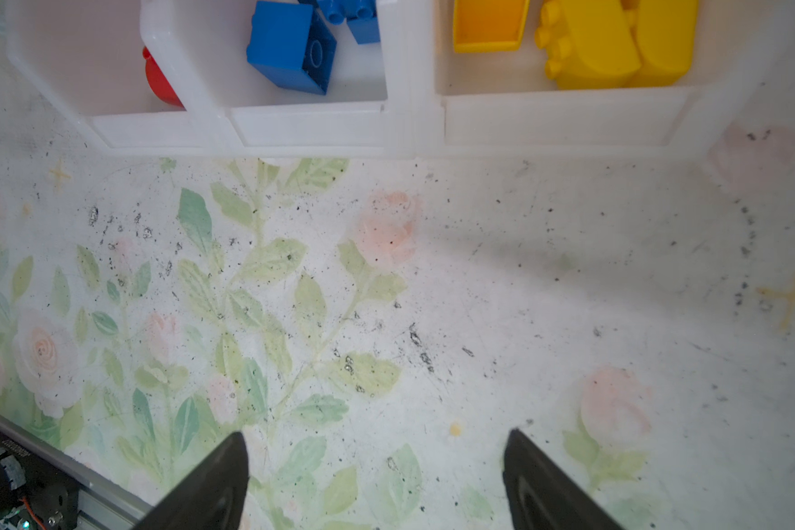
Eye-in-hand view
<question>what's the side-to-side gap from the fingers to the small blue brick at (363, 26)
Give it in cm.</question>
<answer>Left by 0.9 centimeters.</answer>
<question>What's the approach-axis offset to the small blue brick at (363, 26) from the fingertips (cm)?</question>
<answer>15.3 centimeters.</answer>
